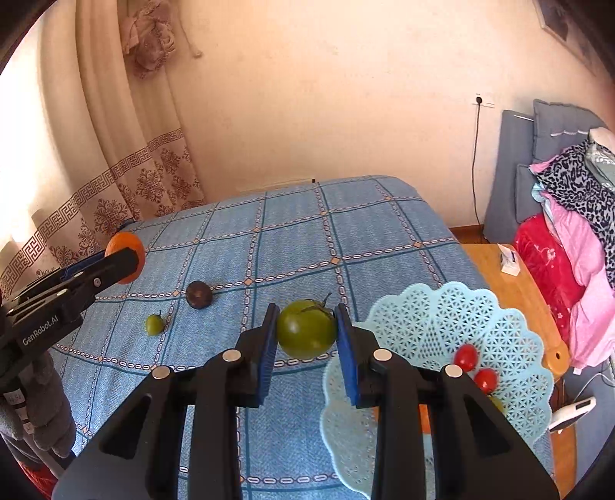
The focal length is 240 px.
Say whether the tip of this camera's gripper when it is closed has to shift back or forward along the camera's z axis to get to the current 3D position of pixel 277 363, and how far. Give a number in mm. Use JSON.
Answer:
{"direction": "forward", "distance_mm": 105}

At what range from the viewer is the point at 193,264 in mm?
376

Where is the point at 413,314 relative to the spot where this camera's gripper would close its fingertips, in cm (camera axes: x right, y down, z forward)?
(10.6, 2.5, 8.1)

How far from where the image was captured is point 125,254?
12.7 centimetres

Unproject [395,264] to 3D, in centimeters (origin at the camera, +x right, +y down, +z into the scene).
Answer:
(12.3, 1.7, 30.3)

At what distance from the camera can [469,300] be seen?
19.5cm

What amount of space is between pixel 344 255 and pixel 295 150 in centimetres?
88.2

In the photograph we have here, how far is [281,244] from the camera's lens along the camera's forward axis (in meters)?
0.38

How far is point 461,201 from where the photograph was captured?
1193 millimetres

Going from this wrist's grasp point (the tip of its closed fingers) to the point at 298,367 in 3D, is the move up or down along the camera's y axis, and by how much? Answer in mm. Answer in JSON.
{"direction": "down", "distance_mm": 84}

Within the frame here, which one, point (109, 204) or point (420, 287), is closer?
point (420, 287)

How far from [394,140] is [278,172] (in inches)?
23.66

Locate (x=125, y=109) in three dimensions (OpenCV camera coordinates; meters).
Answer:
(-0.610, -0.485, 0.516)

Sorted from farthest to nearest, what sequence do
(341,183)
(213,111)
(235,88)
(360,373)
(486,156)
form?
(486,156), (213,111), (235,88), (341,183), (360,373)

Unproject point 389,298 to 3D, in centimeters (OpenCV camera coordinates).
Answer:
(7.6, 4.2, 20.2)

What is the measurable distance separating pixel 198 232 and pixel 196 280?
0.17 m

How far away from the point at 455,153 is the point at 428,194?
29.4 cm

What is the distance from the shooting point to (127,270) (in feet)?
0.42

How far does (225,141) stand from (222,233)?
2.595 ft

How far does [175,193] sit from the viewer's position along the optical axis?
102.4cm

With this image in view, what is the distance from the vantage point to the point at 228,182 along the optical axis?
1157mm

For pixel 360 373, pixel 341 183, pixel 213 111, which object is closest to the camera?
pixel 360 373

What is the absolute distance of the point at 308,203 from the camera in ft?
1.54

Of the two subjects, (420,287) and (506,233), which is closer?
(420,287)

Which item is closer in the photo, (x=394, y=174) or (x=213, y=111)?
(x=213, y=111)

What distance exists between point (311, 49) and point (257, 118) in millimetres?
413

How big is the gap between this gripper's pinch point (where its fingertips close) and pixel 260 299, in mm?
190
